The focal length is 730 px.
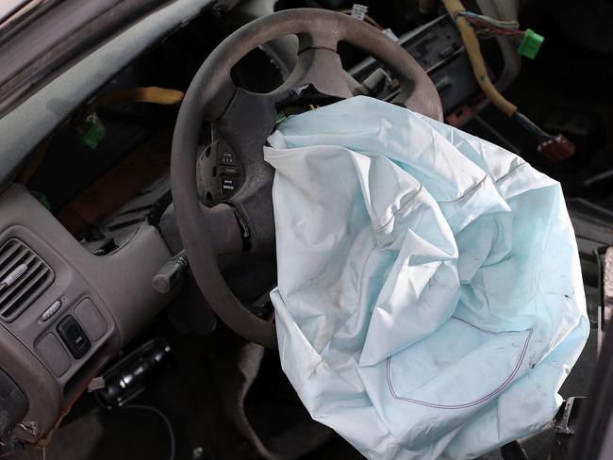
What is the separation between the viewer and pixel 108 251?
1.32m

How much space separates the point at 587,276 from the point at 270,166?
0.72 m

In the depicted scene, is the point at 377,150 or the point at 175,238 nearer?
the point at 377,150

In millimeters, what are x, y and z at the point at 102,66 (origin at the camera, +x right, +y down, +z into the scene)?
(-348, -279, 1237)

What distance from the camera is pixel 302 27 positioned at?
1146 mm

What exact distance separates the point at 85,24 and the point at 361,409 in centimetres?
69

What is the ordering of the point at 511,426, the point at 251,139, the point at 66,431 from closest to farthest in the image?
1. the point at 511,426
2. the point at 251,139
3. the point at 66,431

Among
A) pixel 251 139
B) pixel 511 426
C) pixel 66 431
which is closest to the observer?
pixel 511 426

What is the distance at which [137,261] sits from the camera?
1260mm

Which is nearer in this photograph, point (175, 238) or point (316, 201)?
point (316, 201)

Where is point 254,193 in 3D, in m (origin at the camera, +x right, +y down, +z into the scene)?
(-0.08, -0.05, 1.09)

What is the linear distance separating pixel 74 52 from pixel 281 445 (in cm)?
91

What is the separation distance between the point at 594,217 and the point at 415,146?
821 mm

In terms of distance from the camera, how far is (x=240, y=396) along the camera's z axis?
1612 mm

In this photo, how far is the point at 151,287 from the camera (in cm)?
129

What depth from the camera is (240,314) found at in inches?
40.9

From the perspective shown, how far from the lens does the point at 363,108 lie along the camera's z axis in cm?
112

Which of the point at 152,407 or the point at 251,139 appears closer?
the point at 251,139

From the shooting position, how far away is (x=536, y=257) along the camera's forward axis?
104 cm

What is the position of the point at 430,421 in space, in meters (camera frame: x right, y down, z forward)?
(0.16, 0.24, 0.92)

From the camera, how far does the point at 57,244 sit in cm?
117

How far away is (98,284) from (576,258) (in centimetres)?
75
